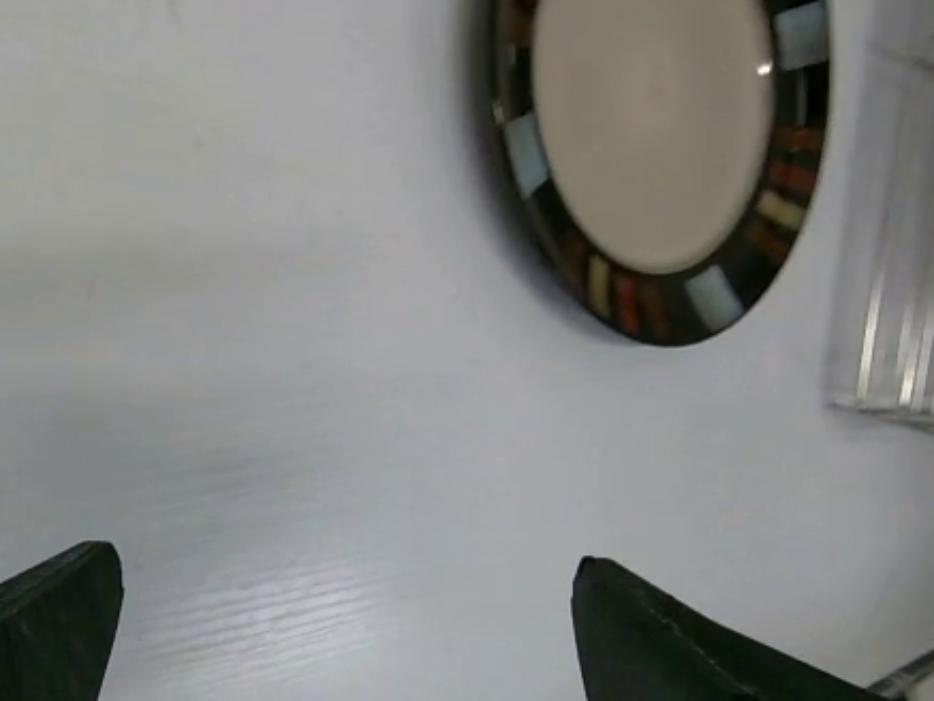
How close are the fingertips to the plate at <663, 80>, distance-wise?
1: 31.8 centimeters 2: 55.6 centimeters 3: 18.2 centimeters
Answer:
1
